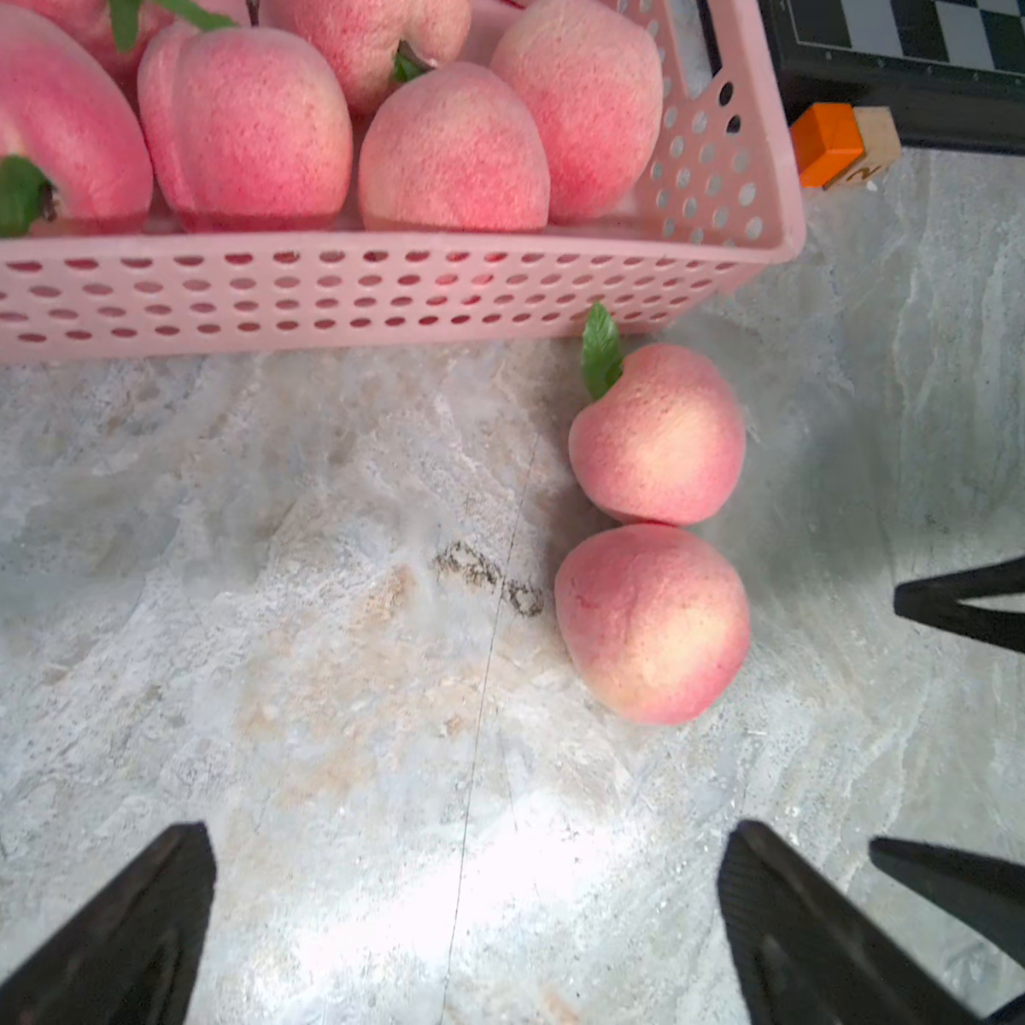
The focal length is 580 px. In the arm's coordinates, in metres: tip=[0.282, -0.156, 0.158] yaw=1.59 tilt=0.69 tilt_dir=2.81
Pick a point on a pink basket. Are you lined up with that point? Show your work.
Pink basket: pixel (272, 293)
Going straight down, the gripper lands at: (362, 715)
Offset right in the picture ≈ -0.040 m
Offset up in the picture ≈ 0.138 m
Picture right, in the arm's axes = (cos(yaw), sin(yaw)) = (cos(1.59), sin(1.59)) = (-0.019, 1.000)
Picture up, in the arm's axes = (-sin(yaw), cos(yaw)) = (-1.000, -0.019)
Move = offset right × picture right + offset up × picture up = -0.040 × (-0.019, 1.000) + 0.138 × (-1.000, -0.019) = (-0.137, -0.043) m
Goal = tip + move = (0.282, -0.156) + (-0.137, -0.043) = (0.145, -0.199) m
Distance to move = √((-0.137)² + (-0.043)²) = 0.144 m
Lined up (within 0.02 m)? 0.144 ≥ 0.02, so no
